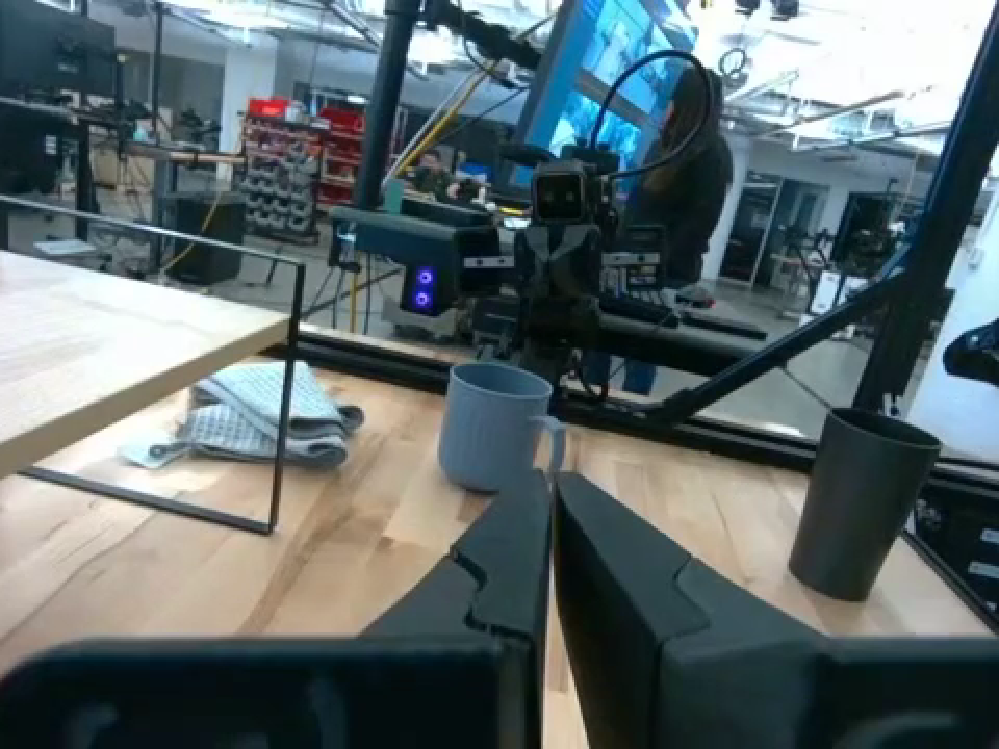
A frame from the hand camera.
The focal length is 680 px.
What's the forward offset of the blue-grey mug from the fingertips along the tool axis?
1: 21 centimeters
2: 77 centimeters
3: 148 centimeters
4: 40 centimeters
4

